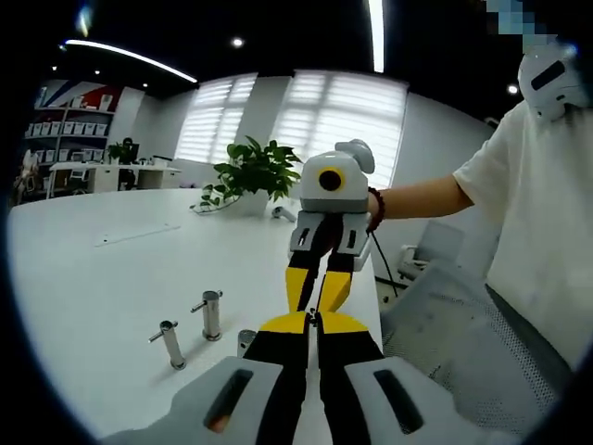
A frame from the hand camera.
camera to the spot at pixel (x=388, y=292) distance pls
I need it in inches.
Close to 86 in.
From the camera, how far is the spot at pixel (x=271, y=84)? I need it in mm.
I'd estimate 2534 mm.
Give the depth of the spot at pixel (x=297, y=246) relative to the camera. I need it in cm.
The camera is 19 cm from the spot at pixel (x=297, y=246).
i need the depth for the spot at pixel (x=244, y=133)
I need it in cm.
Maybe 274 cm.
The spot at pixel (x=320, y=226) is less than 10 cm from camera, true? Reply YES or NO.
NO
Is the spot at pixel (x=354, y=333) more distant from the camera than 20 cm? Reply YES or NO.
NO
